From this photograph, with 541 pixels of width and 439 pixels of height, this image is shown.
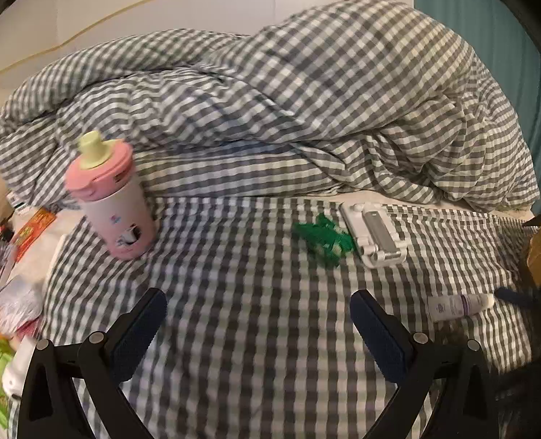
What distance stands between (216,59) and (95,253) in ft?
1.033

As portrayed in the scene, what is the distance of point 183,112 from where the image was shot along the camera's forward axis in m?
0.231

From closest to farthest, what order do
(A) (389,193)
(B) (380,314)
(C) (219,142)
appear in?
(B) (380,314)
(C) (219,142)
(A) (389,193)

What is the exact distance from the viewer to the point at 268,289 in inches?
8.47

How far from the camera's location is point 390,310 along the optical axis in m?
0.194

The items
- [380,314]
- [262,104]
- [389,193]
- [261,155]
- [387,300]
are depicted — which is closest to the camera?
[380,314]

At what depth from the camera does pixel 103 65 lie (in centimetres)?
20.9

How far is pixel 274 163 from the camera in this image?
11.50 inches

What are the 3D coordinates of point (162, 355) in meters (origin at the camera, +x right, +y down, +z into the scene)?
(-0.096, 0.123, 0.158)

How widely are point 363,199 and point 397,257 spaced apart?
0.397 feet

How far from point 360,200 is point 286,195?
11.6 cm

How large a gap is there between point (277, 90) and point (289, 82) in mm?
17

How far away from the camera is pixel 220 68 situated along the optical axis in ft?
0.758

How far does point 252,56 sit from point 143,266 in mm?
283

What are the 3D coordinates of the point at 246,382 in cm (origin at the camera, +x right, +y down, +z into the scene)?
(-1.8, 13.4, 14.8)

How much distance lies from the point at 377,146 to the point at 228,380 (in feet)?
1.147

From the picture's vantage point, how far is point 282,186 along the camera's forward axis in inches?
12.07

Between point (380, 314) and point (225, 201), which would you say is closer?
point (380, 314)

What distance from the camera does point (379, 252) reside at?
23.1 centimetres

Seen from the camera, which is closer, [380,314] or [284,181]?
[380,314]

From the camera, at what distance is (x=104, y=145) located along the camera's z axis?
0.580 feet

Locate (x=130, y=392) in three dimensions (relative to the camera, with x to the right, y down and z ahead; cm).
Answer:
(-12.4, 15.7, 12.5)

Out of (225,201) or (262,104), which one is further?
(225,201)
